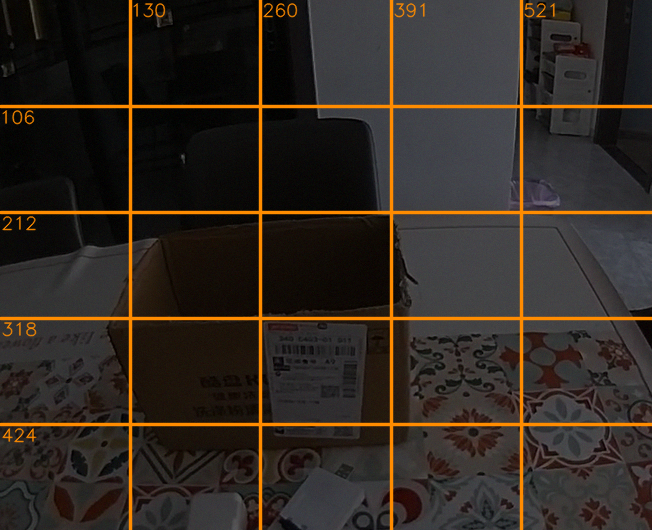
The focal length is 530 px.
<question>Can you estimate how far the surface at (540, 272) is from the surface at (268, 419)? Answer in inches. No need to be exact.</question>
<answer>That's roughly 17in.</answer>
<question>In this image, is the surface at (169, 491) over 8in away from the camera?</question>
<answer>Yes</answer>
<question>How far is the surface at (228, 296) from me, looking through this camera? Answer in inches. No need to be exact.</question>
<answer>21in, roughly.</answer>
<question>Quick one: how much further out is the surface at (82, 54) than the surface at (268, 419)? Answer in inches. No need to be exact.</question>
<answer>It's 46in deeper.</answer>
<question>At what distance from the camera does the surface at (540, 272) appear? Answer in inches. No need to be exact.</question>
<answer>About 26in.</answer>
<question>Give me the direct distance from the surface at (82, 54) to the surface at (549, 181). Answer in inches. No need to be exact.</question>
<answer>That's roughly 95in.</answer>
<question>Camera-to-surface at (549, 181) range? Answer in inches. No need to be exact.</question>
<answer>111in, roughly.</answer>
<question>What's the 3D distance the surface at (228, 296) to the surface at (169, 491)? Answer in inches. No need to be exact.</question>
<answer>Roughly 8in in a straight line.</answer>
